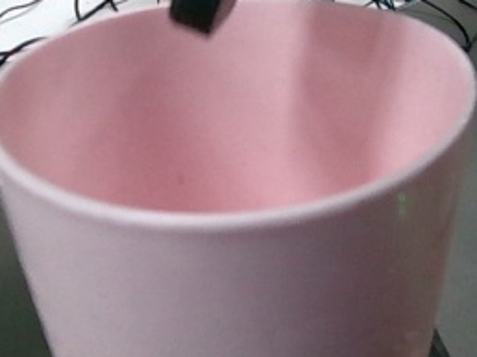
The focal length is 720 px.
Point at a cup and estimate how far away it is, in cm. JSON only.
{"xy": [165, 224], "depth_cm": 7.2}
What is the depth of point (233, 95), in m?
0.136
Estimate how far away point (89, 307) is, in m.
0.084
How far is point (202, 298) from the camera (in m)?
0.077
